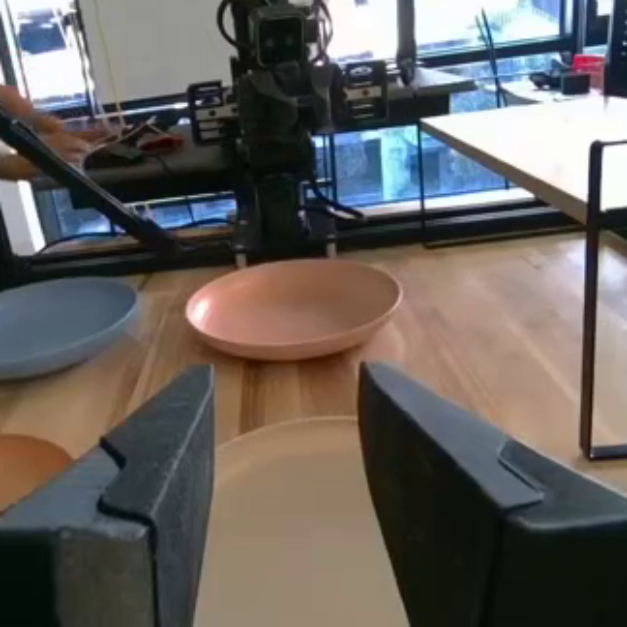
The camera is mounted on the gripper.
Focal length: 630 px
In the plane perpendicular to the gripper's axis, the tool must move to align with the beige plate at (298, 566) by 24 millimetres to the right and 190 millimetres down.
